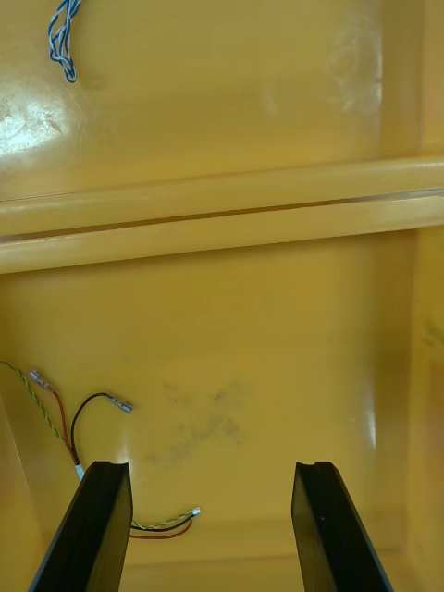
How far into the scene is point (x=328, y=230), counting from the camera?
The camera is 172 millimetres from point (x=328, y=230).
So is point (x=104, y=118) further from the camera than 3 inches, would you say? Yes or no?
yes
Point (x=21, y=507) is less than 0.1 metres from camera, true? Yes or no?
no
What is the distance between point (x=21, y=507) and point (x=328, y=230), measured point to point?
Somewhere around 307 millimetres.
